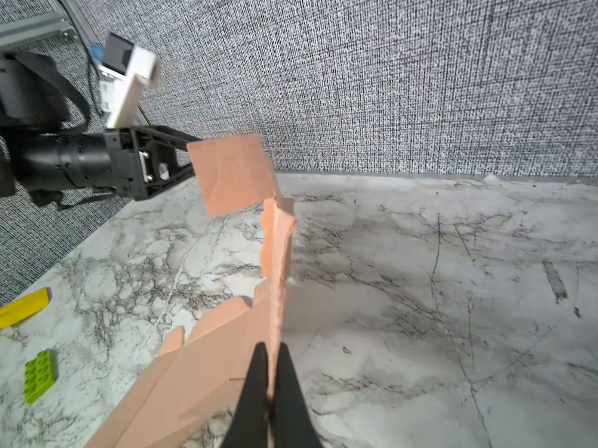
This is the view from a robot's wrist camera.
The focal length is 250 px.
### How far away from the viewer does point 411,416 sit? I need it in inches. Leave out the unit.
8.6

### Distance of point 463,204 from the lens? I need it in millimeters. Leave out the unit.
359

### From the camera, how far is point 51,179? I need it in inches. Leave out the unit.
9.5

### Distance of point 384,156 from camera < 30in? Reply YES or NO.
YES.

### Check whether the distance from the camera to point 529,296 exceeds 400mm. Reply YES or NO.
NO.

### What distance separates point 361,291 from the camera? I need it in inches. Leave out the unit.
12.0

